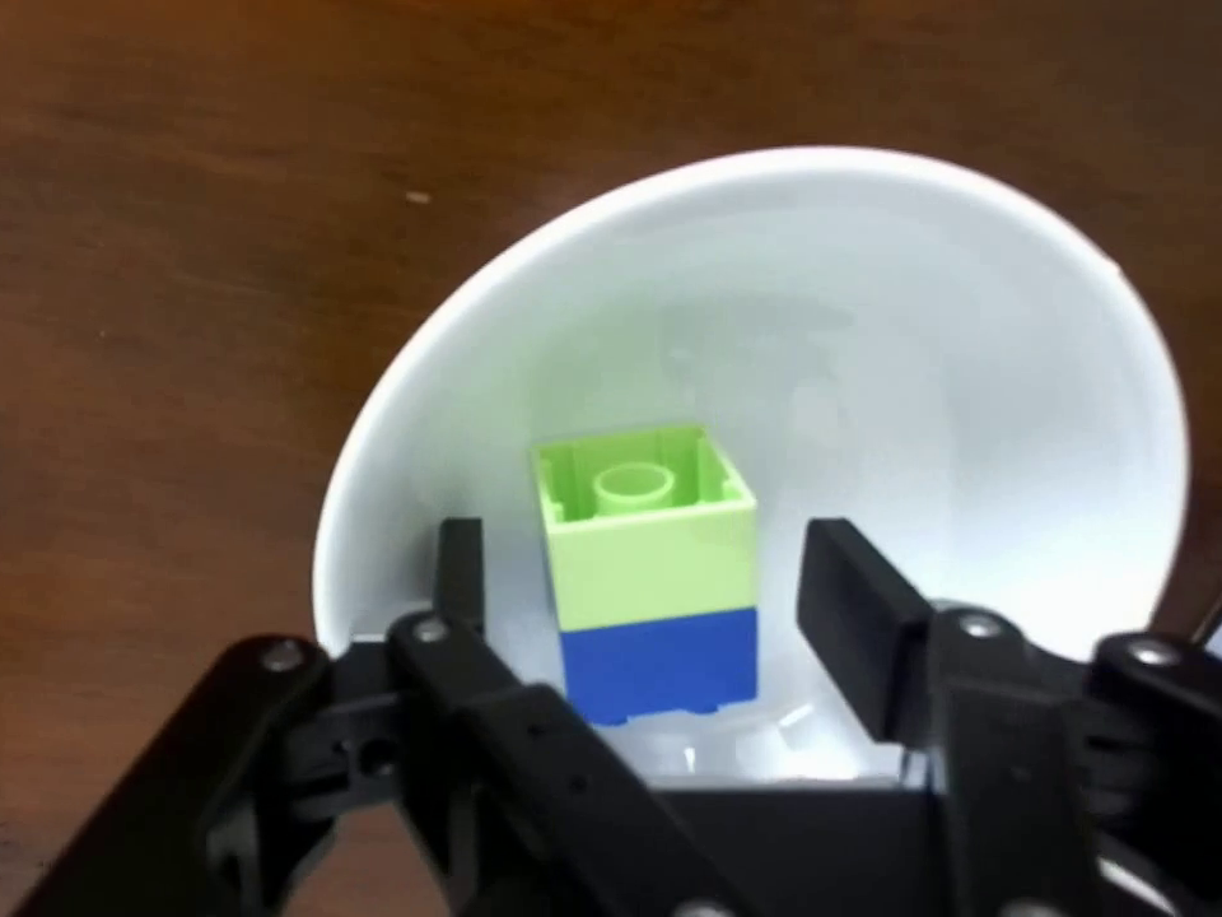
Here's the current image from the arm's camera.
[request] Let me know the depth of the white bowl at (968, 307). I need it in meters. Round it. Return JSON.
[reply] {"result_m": 0.14}
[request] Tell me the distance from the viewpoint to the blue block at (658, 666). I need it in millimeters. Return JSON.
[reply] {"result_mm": 147}
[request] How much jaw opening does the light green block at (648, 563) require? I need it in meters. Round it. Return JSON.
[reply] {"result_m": 0.03}
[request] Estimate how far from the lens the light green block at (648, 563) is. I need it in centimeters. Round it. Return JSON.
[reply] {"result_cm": 14}
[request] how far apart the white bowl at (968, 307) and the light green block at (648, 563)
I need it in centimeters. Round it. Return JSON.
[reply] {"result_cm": 6}
